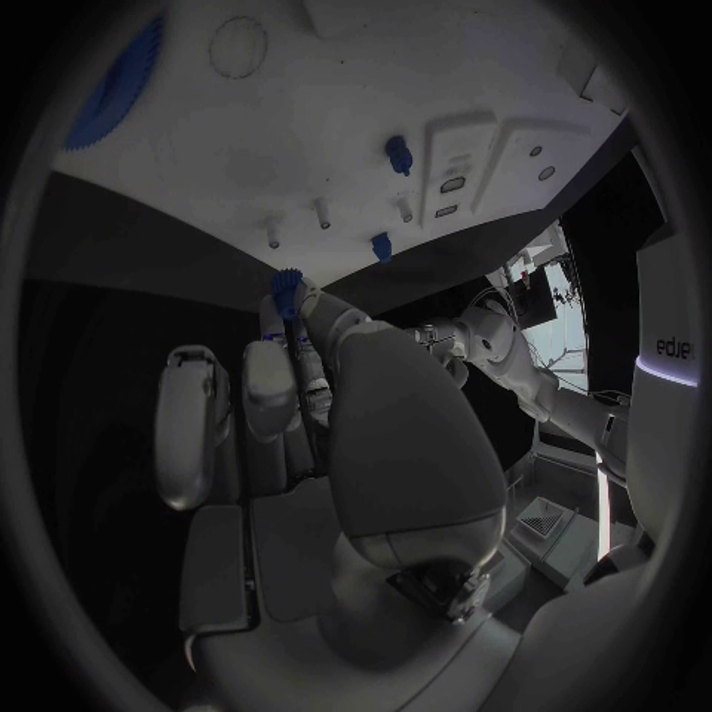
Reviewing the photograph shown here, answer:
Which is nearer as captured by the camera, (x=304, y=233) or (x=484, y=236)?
(x=304, y=233)

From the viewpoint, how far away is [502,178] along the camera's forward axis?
13.3 cm

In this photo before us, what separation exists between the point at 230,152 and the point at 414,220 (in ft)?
0.60

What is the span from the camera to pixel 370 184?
0.437 feet

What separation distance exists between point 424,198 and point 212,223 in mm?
173

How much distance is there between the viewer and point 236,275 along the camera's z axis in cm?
18.2

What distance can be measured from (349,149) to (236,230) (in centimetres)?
9.3

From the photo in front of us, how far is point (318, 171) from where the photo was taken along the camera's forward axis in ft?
0.36

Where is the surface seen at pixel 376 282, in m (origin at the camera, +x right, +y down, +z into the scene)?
(0.047, -0.108, 0.357)

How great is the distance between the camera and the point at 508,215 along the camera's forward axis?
20.8 centimetres

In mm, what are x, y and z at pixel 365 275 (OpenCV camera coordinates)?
(24, -104, 311)

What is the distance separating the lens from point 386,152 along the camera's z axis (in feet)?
0.35

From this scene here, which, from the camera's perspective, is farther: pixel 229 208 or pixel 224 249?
pixel 224 249

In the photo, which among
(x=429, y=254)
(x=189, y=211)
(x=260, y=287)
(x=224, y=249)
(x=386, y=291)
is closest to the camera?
(x=189, y=211)

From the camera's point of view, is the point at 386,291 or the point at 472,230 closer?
the point at 472,230

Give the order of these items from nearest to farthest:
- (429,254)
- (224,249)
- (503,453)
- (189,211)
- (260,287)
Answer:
1. (189,211)
2. (224,249)
3. (260,287)
4. (429,254)
5. (503,453)

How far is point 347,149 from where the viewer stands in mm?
99

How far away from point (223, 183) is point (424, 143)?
132 millimetres

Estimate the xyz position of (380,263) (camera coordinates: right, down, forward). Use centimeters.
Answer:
(4.4, -11.1, 28.4)

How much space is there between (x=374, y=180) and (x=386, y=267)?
180 mm

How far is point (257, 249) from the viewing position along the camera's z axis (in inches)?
6.12

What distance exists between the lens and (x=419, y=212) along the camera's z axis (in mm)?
182
